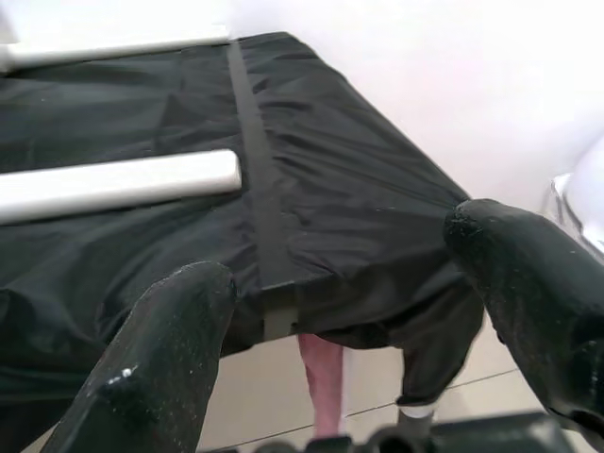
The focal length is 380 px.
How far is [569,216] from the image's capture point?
87.9 cm

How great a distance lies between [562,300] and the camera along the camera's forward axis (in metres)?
0.061

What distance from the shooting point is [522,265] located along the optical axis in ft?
0.233

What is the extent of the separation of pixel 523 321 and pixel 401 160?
19.3 centimetres

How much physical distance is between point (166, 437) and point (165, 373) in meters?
0.010

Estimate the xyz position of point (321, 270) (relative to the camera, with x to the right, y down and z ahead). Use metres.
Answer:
(0.008, 0.021, 0.164)

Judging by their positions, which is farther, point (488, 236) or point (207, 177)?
point (207, 177)

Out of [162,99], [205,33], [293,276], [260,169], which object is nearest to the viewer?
[293,276]

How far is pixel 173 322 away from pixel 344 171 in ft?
0.588

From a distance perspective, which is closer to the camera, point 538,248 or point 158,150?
point 538,248

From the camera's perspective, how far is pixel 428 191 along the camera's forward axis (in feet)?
0.719

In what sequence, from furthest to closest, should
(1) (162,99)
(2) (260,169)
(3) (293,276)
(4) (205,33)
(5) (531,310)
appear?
(4) (205,33)
(1) (162,99)
(2) (260,169)
(3) (293,276)
(5) (531,310)

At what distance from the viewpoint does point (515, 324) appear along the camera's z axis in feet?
0.238

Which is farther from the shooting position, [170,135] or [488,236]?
[170,135]

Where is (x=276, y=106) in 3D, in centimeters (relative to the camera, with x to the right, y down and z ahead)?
(-2.2, -9.7, 32.1)

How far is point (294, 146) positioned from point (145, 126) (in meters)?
0.113

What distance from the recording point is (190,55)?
1.622 ft

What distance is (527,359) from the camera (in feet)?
0.232

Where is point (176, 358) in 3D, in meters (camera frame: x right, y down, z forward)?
(-0.023, 0.024, 0.068)

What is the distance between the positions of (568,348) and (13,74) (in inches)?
20.58

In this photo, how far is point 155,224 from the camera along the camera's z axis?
18.4cm

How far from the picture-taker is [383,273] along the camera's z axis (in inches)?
6.69

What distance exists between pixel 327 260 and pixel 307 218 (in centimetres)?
3.3
